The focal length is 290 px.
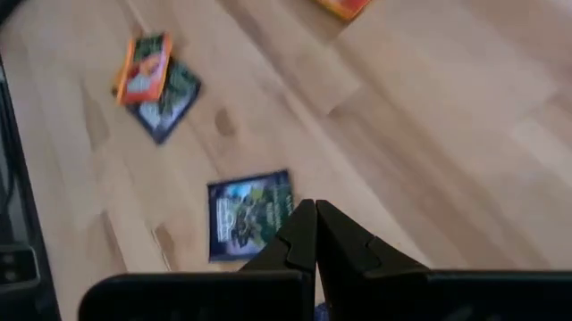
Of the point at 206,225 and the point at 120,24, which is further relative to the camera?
the point at 120,24

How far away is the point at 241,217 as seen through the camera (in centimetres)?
23.0

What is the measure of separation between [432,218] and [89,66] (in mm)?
412

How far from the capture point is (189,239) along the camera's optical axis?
0.25 meters

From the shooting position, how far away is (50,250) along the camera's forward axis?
12.23 inches

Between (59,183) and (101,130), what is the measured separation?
8.1cm

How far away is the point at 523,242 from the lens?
162mm

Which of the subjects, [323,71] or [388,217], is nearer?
[388,217]

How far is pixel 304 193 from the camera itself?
0.22m

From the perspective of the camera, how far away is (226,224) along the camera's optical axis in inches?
9.19

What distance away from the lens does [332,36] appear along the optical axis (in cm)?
23.7

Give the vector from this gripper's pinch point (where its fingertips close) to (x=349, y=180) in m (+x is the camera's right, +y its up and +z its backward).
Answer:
(0.031, 0.005, -0.098)

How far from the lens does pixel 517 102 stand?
178mm

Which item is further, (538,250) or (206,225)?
(206,225)

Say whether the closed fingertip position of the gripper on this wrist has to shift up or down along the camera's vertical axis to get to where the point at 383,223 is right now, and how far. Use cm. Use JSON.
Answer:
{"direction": "down", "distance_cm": 2.3}

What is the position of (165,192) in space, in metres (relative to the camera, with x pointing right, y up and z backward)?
(-0.116, -0.029, -0.268)

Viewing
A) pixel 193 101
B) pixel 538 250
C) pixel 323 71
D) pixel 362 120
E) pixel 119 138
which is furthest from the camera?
pixel 119 138

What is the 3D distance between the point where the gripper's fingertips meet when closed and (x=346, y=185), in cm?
10.2

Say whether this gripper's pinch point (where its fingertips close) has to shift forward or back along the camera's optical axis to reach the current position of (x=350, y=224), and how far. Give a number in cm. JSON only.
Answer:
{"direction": "back", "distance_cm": 2.8}

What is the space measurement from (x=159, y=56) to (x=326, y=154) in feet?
0.68

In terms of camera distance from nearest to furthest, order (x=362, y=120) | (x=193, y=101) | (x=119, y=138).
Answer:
(x=362, y=120)
(x=193, y=101)
(x=119, y=138)

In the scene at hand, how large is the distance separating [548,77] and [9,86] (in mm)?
625

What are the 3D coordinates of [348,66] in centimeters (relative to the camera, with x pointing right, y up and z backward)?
(4.5, 7.4, -22.6)

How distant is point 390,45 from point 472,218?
0.441 ft

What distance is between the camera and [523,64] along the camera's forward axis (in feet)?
0.60

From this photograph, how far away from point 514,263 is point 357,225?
0.14 metres

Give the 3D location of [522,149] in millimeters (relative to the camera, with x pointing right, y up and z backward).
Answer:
(139, 7, -172)
